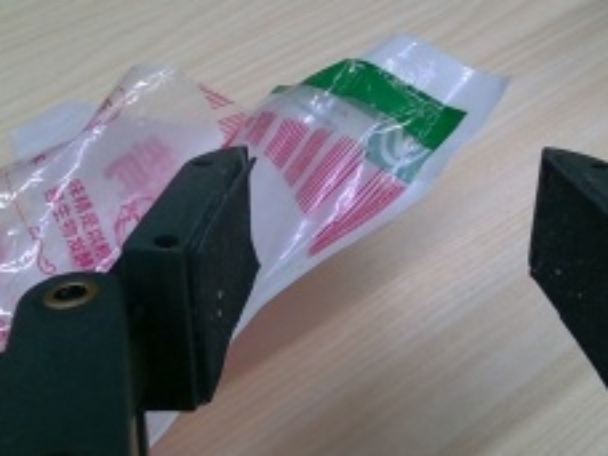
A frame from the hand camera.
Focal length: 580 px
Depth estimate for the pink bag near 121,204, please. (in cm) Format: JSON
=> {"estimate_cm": 15.9}
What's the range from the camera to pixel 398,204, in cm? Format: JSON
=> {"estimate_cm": 12.7}
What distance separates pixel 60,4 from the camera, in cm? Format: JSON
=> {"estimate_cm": 34.5}
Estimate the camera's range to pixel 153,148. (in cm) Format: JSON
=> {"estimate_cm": 16.7}
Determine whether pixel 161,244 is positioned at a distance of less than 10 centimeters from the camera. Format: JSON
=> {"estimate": true}
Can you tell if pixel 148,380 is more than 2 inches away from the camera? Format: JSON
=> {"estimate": true}
